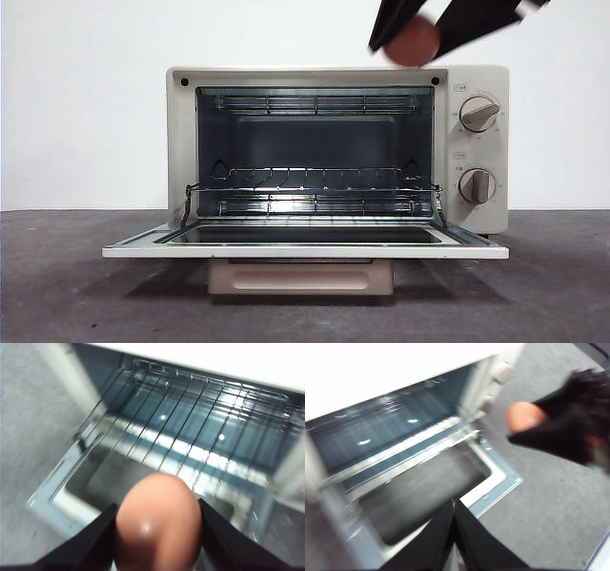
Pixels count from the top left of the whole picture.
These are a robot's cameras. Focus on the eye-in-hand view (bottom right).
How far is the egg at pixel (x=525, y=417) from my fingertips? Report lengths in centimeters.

about 15.5 cm

